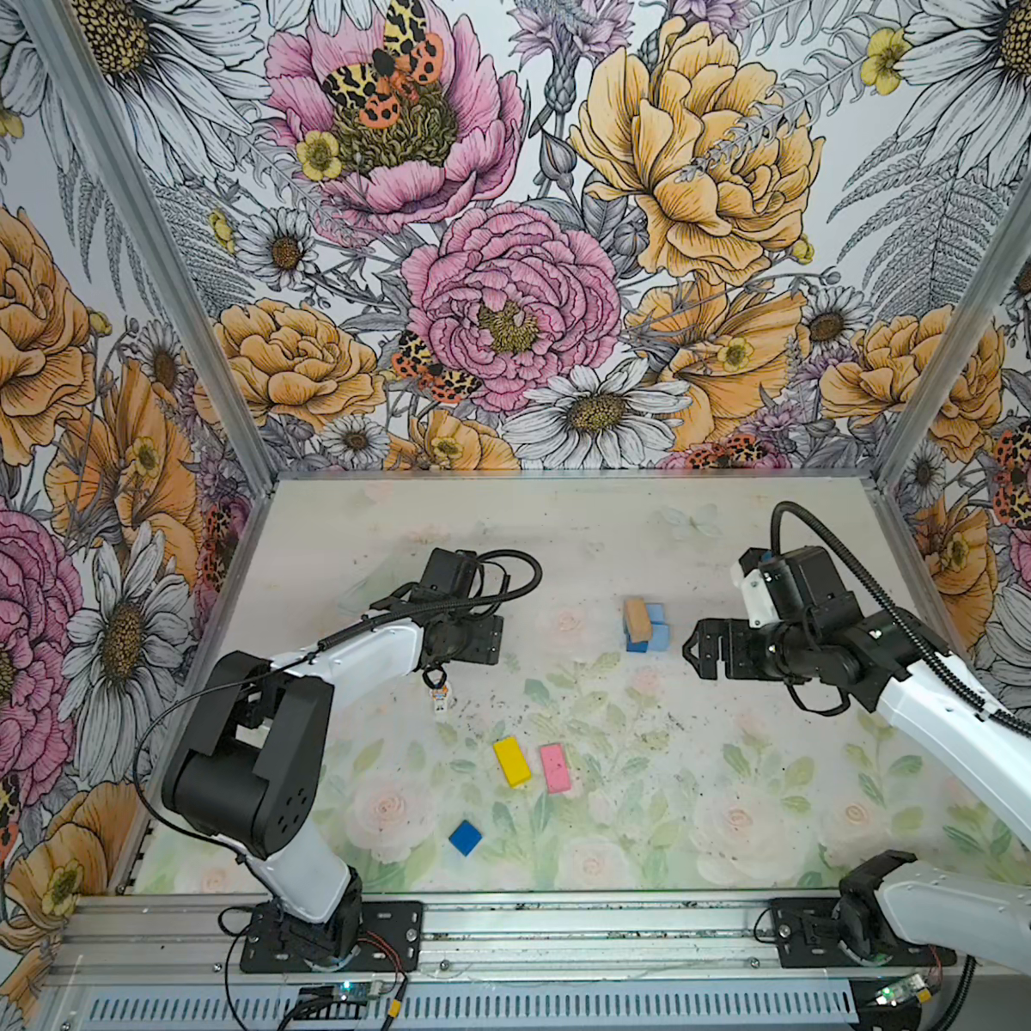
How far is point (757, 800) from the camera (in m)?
0.861
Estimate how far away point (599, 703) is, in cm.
94.5
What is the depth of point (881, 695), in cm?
53.5
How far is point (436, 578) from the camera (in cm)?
76.1
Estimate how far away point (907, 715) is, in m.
0.520
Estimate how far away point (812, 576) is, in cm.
60.4
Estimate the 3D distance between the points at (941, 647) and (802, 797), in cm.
41.2
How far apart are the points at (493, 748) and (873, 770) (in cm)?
51.6
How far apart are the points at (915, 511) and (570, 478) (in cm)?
64.1
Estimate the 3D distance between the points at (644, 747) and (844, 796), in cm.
26.5
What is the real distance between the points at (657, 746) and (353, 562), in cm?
58.3
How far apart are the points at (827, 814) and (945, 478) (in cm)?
61.3
